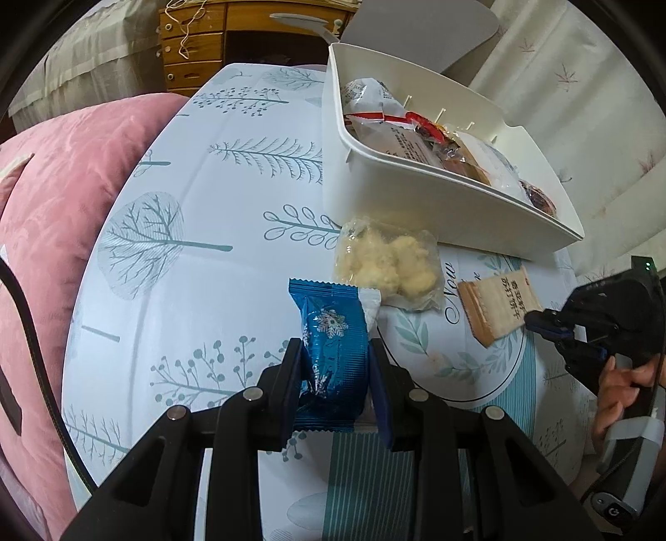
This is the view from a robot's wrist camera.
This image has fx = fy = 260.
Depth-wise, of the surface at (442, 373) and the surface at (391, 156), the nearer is the surface at (391, 156).
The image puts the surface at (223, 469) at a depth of 46 mm.
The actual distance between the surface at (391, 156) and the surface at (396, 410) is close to 122 mm.
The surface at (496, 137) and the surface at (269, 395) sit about 486 mm from each other.
